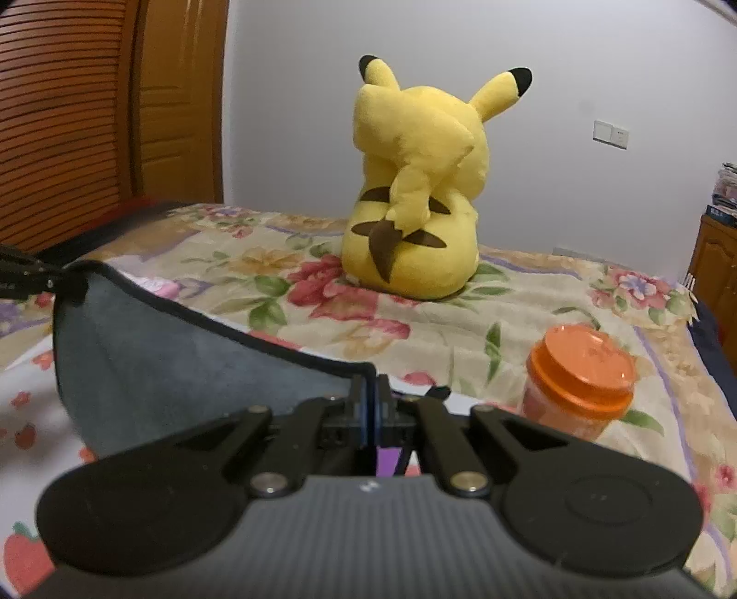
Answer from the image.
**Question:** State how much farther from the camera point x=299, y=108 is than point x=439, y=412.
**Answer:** Approx. 55.4 in.

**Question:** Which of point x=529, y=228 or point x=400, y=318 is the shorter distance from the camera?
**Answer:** Point x=400, y=318.

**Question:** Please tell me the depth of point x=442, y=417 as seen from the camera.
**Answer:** Approx. 3.3 in.

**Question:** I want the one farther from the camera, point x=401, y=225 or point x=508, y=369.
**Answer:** Point x=401, y=225.

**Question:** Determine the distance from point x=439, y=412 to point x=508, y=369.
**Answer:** Approx. 14.3 in.

